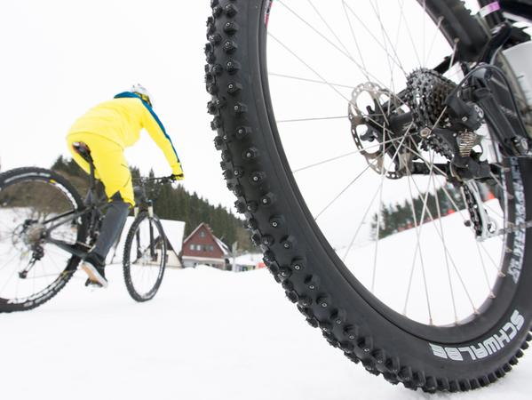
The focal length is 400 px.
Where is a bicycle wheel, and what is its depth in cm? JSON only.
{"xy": [144, 257], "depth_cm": 344.3}
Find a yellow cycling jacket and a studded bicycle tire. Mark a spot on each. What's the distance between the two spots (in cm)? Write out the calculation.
Yellow cycling jacket: pixel (127, 124), depth ≈ 293.7 cm
Studded bicycle tire: pixel (128, 260), depth ≈ 306.3 cm
Gap in the image plane ≈ 100.5 cm
Depth gap = 306.3 - 293.7 = 12.6 cm
Total distance = √(gap in the image plane² + depth gap²) = √(100.5² + 12.6²) = 101.3 cm
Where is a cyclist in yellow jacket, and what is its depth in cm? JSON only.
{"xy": [113, 163], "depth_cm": 275.2}
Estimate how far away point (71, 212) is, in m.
2.704
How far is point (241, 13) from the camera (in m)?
1.260
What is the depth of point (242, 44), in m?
1.241
